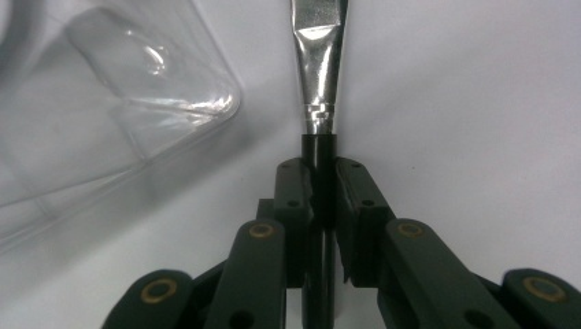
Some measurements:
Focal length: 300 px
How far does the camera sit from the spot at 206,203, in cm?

Approximately 10.8 centimeters.

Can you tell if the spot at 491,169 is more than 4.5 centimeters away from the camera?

Yes.

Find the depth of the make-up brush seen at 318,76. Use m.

Approximately 0.086 meters.

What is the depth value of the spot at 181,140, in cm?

Approximately 10.4 centimeters.

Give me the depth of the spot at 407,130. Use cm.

Approximately 10.4 centimeters.

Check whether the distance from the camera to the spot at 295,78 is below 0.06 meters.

No.

